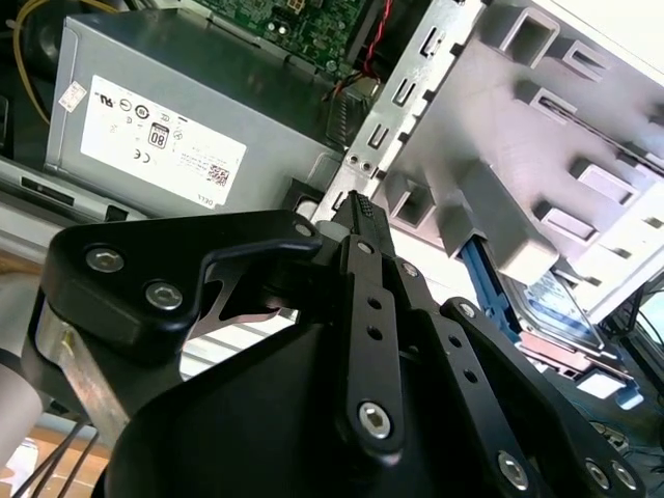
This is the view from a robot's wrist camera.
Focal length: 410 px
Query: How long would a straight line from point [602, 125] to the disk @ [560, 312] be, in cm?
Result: 16 centimeters or so.
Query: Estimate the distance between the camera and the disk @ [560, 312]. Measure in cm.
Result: The camera is 31 centimeters from the disk @ [560, 312].
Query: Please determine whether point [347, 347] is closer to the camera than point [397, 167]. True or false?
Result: true
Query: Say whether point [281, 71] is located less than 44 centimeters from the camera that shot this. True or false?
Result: true
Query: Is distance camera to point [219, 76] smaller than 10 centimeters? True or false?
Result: false
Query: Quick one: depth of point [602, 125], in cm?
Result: Roughly 34 centimeters.
